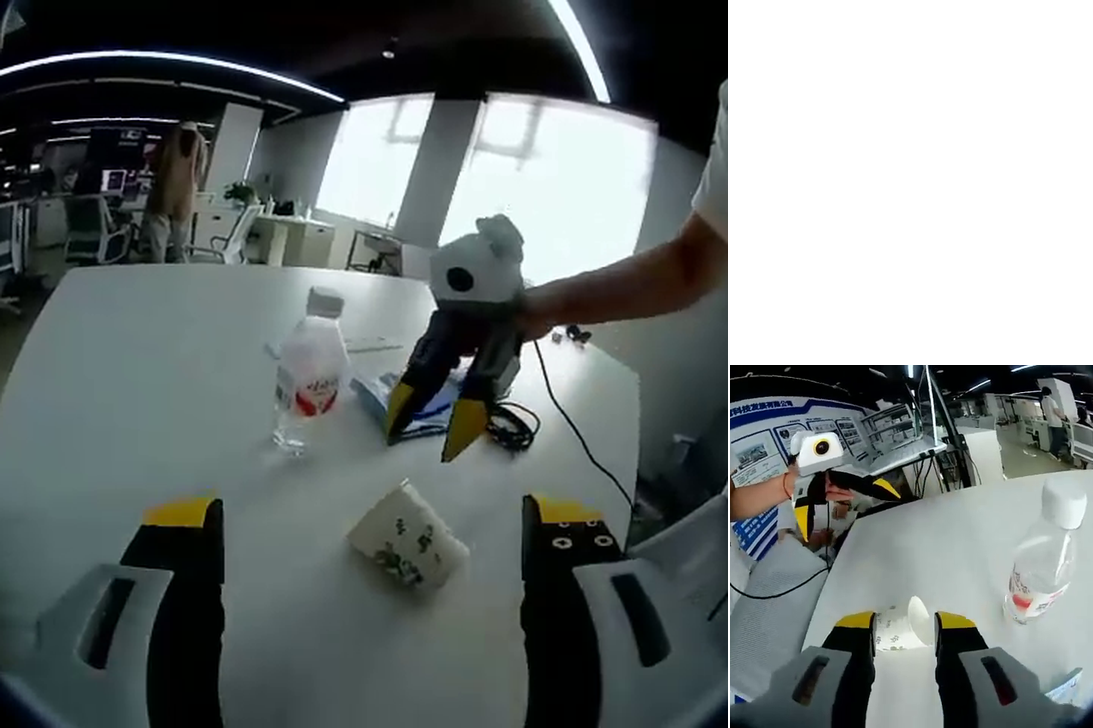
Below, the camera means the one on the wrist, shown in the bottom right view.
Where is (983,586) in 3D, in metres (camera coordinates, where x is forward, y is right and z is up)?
(0.216, 0.108, -0.059)

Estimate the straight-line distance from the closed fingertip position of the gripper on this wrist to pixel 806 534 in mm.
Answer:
128

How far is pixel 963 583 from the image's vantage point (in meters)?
0.233

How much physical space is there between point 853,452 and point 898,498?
11.326 ft

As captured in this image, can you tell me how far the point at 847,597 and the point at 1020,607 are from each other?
292mm

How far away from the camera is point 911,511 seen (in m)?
0.449

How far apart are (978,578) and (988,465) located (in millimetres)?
1779

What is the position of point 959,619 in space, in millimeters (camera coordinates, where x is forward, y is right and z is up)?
(95, 32, -48)

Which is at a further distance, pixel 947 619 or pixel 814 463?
pixel 814 463

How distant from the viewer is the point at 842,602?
0.285 metres

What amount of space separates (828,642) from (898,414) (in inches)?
199.21

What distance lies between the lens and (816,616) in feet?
0.900

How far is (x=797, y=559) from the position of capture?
0.321m

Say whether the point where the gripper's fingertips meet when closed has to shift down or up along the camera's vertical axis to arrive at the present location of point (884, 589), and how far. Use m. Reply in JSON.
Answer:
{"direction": "down", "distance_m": 0.027}

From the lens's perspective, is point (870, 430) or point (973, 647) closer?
point (973, 647)

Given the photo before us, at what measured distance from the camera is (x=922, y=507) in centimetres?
44.4

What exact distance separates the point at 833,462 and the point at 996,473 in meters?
1.922

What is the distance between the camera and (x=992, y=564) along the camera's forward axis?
23.6 cm

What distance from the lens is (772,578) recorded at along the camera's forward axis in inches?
9.88

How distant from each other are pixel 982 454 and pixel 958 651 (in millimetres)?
1878

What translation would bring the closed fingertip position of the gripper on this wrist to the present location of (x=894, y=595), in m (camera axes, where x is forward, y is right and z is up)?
(0.130, -0.031, -0.033)

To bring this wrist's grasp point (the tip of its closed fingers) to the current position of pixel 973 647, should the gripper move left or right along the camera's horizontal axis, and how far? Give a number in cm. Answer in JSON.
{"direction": "right", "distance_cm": 2.9}

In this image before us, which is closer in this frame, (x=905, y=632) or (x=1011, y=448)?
(x=905, y=632)

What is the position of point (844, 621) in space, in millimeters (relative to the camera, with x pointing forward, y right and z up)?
(84, -40, -47)

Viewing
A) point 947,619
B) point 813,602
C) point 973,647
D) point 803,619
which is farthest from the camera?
point 813,602

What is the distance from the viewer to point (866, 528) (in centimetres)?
46.9

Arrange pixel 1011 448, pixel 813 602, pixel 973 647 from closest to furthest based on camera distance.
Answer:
pixel 973 647 < pixel 813 602 < pixel 1011 448
